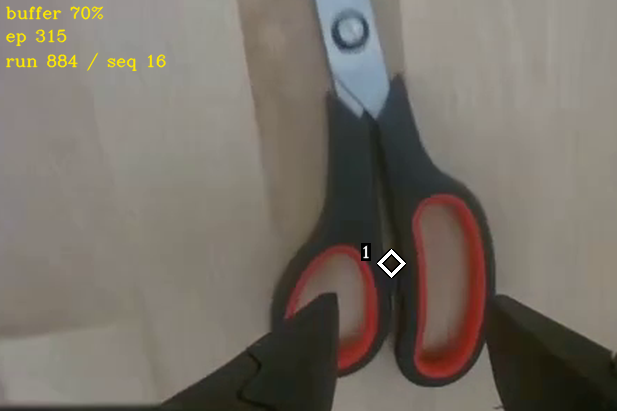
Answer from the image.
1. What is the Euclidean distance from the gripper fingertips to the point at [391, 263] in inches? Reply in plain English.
Measured at the fingertips, my distance to the point at [391, 263] is 1.7 inches.
